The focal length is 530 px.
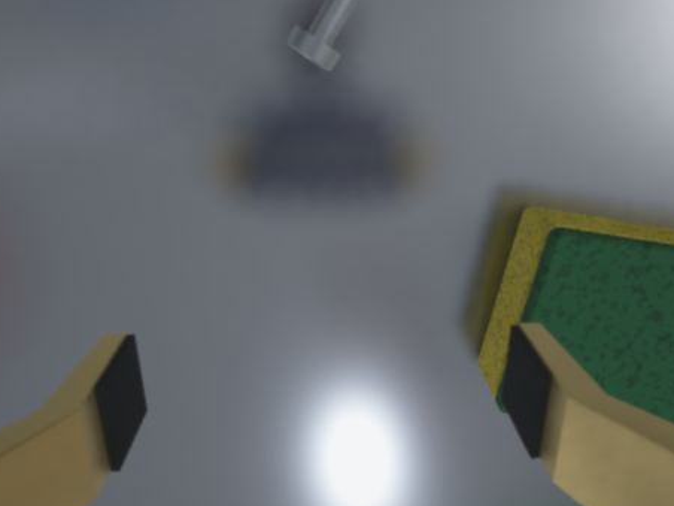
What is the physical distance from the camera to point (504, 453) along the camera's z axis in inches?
8.64

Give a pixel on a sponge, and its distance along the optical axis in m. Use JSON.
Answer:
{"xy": [664, 320], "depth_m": 0.166}

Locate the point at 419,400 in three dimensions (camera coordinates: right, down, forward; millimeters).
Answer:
(32, 57, 209)

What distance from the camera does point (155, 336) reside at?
0.195 metres

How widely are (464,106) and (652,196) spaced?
7.3 centimetres

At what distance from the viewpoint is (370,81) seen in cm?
16.3

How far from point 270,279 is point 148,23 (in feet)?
0.297

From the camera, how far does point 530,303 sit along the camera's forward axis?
0.540ft

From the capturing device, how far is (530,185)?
17.7 cm

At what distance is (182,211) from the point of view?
0.581ft

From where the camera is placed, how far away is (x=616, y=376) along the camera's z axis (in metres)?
0.173

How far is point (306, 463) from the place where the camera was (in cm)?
21.9

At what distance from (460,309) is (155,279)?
11.0cm

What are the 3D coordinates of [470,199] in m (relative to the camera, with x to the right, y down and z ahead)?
(0.045, -0.018, 0.179)
